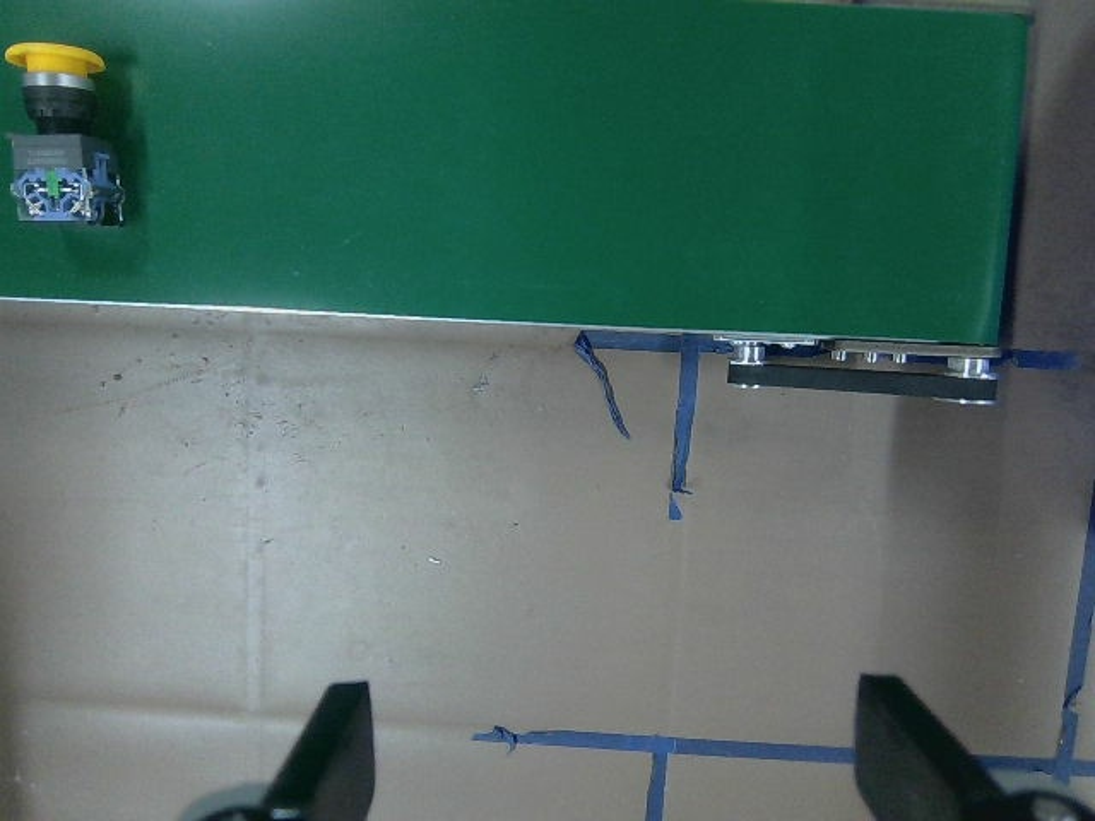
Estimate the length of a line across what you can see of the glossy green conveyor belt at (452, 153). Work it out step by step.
Actual size: about 42.6 cm
Edge pixels: (111, 138), (1014, 179)
Apparent size = sqrt((1014 - 111)^2 + (179 - 138)^2) = 904 px
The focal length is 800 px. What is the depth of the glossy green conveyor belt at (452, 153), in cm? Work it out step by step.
Distance = focal length * actual size / apparent size = 800 * 42.6 / 904 = 37.7 cm
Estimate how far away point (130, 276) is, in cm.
38.5
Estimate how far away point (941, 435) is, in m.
0.45
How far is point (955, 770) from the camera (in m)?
0.11
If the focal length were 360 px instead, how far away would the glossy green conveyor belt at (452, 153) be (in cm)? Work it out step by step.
Distance = focal length * actual size / apparent size = 360 * 42.6 / 904 = 17.0 cm
